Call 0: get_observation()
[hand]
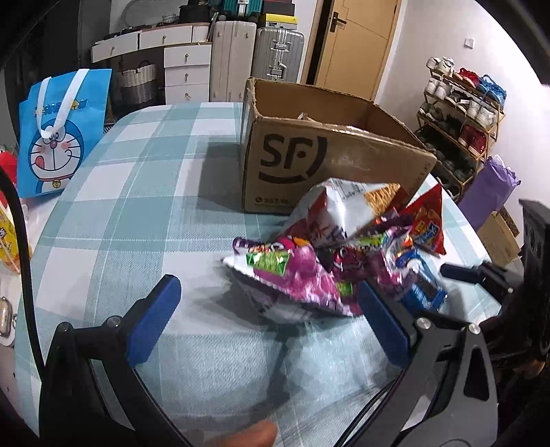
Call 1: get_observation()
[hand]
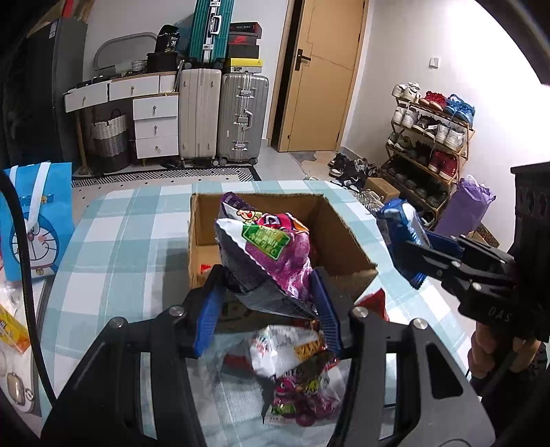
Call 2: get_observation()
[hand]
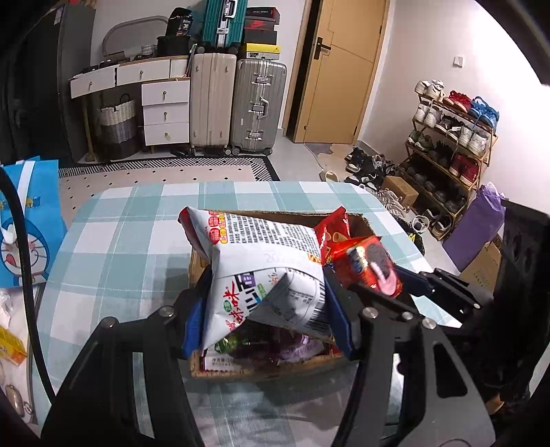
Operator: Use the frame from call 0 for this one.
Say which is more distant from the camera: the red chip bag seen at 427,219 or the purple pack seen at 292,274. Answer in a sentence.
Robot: It's the red chip bag.
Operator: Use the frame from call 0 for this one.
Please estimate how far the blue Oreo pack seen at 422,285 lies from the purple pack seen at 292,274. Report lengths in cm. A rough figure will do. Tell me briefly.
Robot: Looks like 15 centimeters.
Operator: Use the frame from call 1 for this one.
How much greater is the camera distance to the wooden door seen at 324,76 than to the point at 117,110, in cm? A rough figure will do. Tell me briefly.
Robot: Roughly 52 centimeters.
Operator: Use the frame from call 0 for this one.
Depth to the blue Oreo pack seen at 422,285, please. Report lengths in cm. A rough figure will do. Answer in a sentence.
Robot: It's roughly 17 centimeters from the lens.
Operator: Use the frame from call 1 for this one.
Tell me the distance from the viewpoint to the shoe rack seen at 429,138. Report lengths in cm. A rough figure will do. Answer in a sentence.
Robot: That's 124 centimeters.
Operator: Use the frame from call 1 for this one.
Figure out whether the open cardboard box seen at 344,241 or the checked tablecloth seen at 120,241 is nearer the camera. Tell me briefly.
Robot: Should be the open cardboard box.
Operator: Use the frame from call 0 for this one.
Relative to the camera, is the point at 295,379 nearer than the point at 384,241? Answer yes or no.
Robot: Yes.
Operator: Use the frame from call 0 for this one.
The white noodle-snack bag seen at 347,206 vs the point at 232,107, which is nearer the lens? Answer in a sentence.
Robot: That would be the white noodle-snack bag seen at 347,206.
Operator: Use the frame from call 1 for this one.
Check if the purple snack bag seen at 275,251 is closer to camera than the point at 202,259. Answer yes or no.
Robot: Yes.
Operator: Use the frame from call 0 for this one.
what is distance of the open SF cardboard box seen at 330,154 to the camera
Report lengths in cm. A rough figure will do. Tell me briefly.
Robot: Close to 19 centimeters.
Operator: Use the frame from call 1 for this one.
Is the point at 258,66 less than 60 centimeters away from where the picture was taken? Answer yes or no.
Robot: No.
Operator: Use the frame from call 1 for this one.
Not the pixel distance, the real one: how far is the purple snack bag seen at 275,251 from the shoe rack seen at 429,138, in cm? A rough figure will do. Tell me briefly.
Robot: approx 185 centimeters
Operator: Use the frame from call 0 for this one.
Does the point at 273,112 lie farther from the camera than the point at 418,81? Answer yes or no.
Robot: No.
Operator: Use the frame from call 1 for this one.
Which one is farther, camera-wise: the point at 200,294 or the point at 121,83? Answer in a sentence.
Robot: The point at 121,83 is the more distant one.
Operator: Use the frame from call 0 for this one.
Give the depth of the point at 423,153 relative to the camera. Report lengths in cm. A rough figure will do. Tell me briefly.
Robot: Looks like 19 centimeters.
